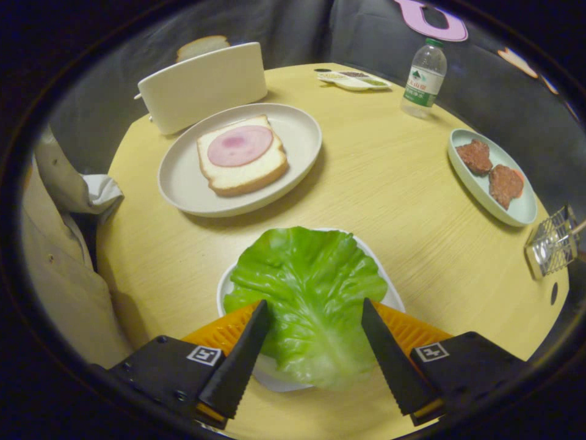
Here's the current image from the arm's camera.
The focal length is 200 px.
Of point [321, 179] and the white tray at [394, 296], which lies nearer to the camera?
the white tray at [394, 296]

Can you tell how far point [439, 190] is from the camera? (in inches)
7.7 in

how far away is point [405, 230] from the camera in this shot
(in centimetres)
17.6 cm

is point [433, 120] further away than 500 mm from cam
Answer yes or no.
no

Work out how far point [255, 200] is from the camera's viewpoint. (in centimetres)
17.1 cm

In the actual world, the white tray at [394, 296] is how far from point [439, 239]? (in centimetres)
8.9 cm

